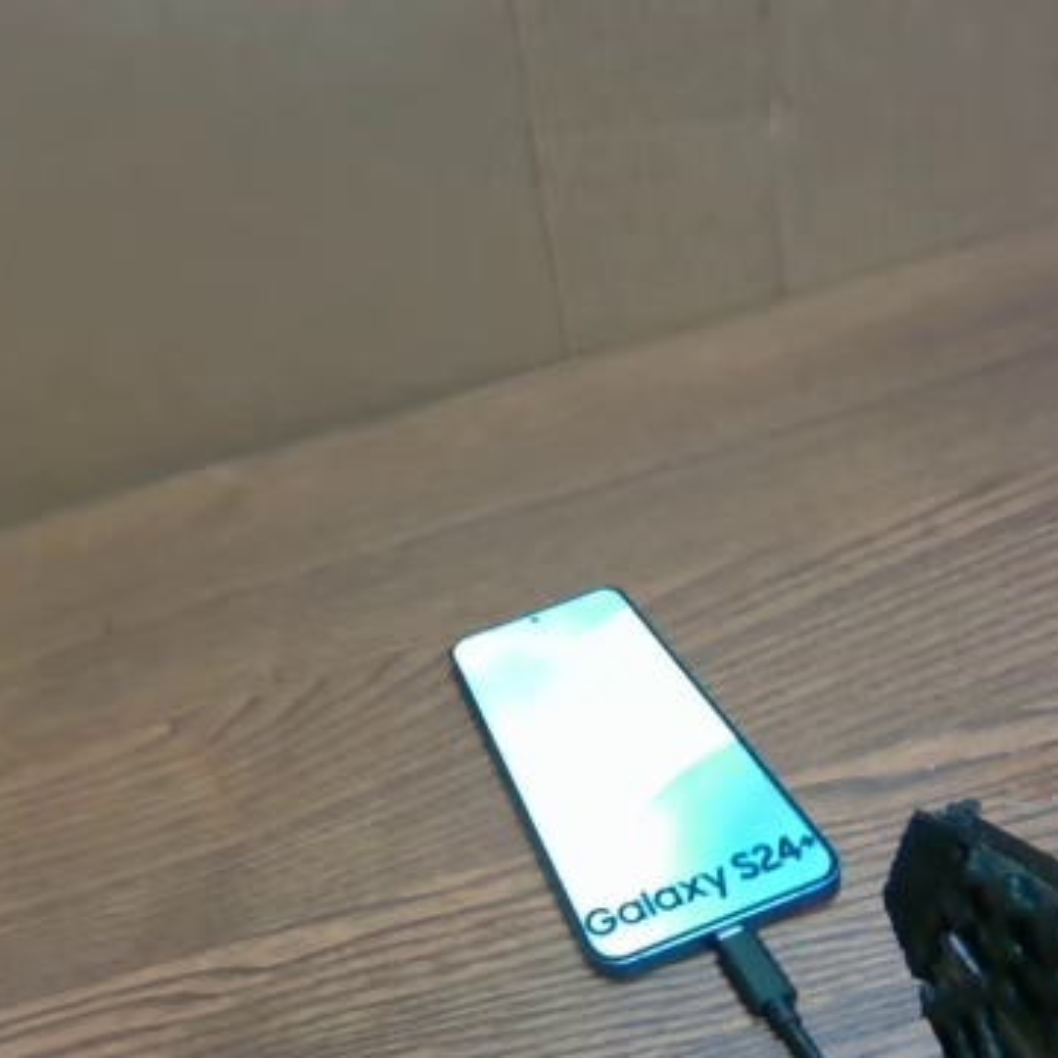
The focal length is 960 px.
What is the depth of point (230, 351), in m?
0.615
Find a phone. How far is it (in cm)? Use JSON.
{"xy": [683, 853], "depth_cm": 27.7}
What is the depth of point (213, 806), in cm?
35.6
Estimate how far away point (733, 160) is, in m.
0.580
